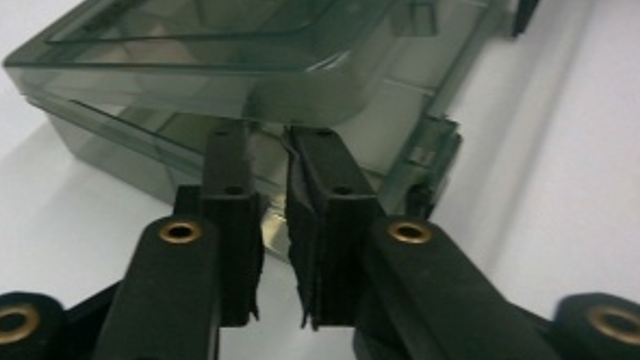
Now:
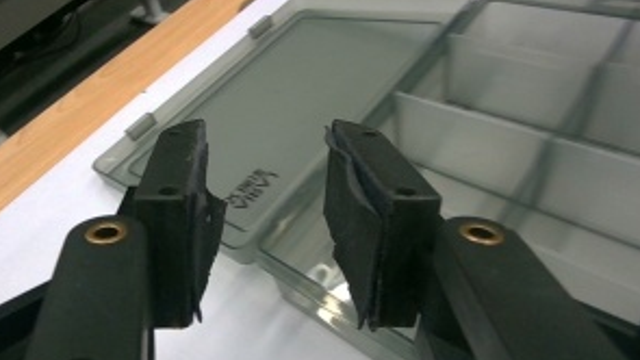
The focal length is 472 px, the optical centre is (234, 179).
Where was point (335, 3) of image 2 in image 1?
out of view
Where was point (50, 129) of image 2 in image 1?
out of view
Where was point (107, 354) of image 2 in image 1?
on the gripper
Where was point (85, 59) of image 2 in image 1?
out of view
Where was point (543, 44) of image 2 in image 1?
out of view
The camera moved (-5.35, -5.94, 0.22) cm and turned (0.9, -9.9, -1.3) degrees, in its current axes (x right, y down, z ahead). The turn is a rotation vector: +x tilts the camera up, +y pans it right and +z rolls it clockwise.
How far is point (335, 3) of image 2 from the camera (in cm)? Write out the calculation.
Same point in image 1: out of view, so can't triangulate
Depth ~ 34.9 cm
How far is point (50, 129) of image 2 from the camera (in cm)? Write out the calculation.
Same point in image 1: out of view, so can't triangulate
Depth ~ 37.4 cm
